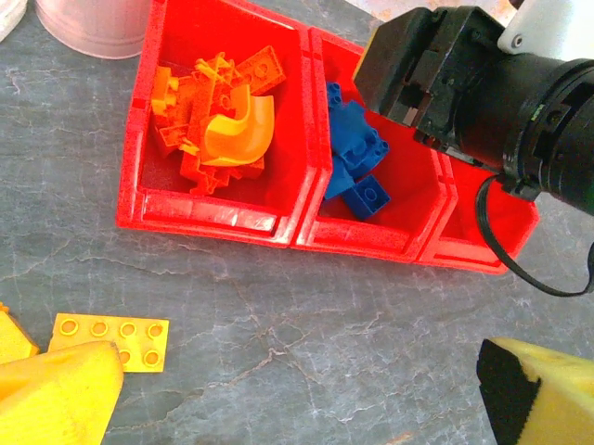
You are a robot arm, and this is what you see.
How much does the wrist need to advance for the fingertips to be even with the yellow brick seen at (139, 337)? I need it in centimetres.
10.0
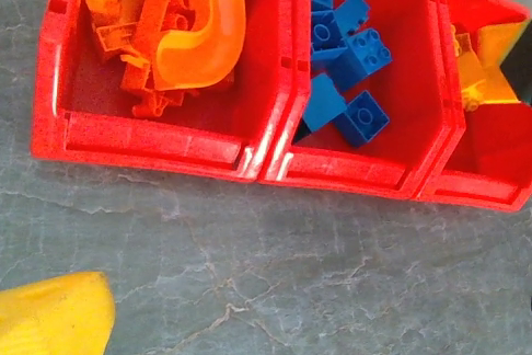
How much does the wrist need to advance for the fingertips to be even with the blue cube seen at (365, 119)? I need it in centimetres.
23.4
